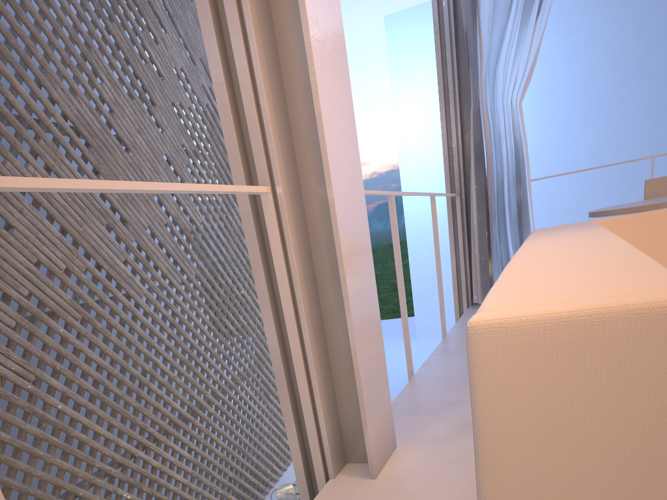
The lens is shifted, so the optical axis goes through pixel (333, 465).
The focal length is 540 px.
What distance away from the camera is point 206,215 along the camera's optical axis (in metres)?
3.60

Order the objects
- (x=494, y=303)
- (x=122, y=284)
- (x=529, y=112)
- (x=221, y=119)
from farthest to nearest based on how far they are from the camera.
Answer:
(x=529, y=112), (x=122, y=284), (x=221, y=119), (x=494, y=303)

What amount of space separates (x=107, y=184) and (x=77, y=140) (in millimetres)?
2509

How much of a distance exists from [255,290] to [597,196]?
5653 millimetres

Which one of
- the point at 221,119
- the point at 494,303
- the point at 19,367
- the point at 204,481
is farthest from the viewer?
the point at 204,481

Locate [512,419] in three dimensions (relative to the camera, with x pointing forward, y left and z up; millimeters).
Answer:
(306, -102, 26)

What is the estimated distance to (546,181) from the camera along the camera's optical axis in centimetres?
743

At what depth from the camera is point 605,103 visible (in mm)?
6864

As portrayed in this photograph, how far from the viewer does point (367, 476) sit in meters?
0.97

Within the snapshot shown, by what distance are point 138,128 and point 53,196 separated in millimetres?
904

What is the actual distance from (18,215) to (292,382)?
1877mm

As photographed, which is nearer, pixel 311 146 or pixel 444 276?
pixel 311 146

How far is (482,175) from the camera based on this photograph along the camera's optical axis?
7.22ft

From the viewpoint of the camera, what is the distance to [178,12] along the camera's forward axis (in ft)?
11.0

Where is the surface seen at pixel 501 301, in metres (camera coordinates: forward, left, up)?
(0.33, -0.10, 0.10)

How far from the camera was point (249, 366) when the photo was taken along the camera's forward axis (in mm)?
4271

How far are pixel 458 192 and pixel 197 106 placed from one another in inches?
87.2

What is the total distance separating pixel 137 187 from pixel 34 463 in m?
1.99

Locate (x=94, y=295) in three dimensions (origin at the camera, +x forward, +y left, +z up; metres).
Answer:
(2.61, 1.16, 0.83)

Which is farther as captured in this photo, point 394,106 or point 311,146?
point 394,106

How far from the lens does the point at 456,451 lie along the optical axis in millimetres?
1004

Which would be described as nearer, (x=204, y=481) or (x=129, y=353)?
(x=129, y=353)

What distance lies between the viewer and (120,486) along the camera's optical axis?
8.97 ft
